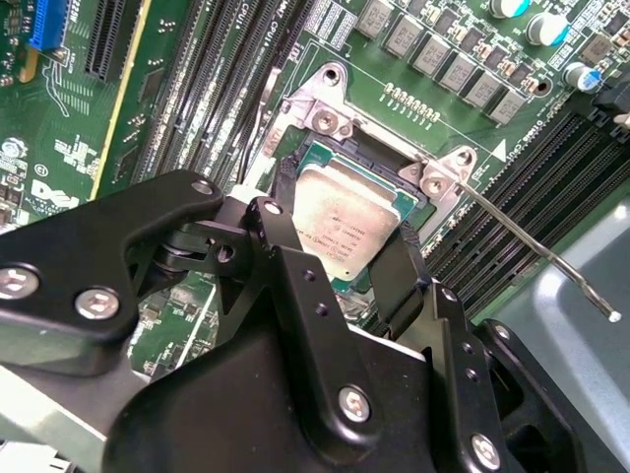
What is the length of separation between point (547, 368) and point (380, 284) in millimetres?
72

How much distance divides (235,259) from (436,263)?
0.309 feet

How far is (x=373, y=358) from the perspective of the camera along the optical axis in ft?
0.28

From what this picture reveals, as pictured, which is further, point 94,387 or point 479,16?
point 479,16

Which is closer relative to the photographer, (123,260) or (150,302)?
(123,260)

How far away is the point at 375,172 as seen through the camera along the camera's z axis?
14.4cm

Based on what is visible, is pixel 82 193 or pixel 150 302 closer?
pixel 82 193

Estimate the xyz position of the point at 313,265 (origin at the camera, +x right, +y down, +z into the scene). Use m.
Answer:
(0.000, 0.007, 0.091)

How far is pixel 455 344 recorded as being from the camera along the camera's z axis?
93 mm

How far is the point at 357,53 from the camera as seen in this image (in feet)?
0.41

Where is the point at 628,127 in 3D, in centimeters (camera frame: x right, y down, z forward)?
(9.7, -3.3, 11.9)

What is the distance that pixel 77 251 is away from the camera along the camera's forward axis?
0.227ft

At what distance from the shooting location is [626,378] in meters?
0.12

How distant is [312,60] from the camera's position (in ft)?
0.41

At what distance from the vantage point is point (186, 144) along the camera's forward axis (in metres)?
0.14

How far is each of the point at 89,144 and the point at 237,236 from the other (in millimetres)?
84

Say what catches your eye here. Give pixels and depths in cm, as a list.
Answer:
- cpu [345, 227]: 14.9 cm

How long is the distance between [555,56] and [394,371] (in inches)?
4.39
